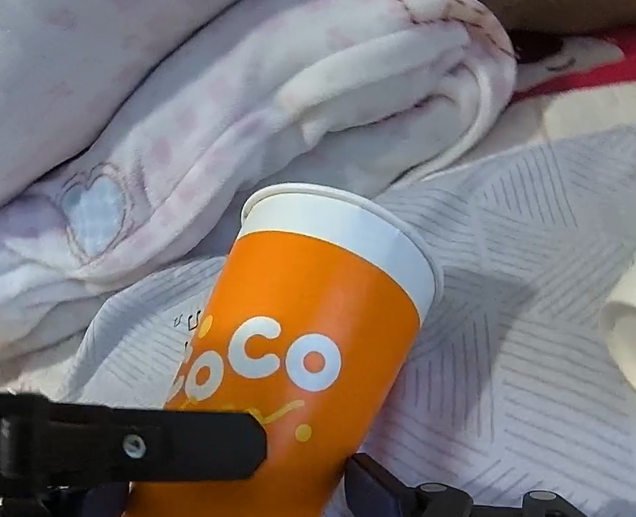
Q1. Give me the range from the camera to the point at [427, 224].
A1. About 24.0 centimetres

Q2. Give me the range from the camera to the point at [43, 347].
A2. About 37.2 centimetres

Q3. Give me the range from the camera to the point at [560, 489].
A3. About 13.6 centimetres

